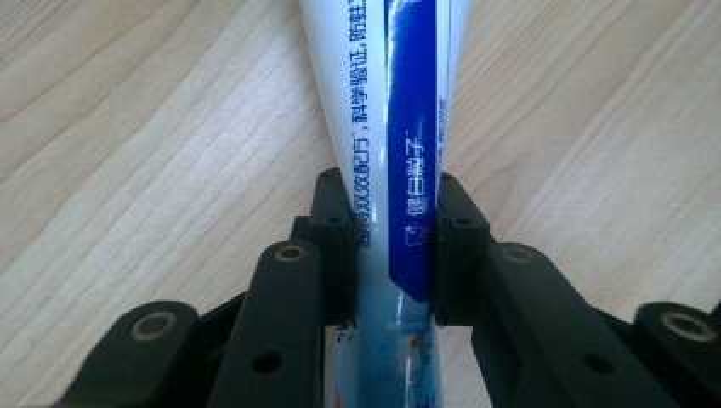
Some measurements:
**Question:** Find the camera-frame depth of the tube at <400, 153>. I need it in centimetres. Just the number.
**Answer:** 8.3

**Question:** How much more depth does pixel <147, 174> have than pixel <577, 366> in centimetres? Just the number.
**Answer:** 6.8

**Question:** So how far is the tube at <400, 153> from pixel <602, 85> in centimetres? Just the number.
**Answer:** 10.3

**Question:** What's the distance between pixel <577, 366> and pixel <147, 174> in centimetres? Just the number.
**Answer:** 12.3

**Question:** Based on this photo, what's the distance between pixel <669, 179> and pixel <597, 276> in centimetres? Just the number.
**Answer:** 4.7

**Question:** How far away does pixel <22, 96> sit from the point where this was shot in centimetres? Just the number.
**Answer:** 11.3

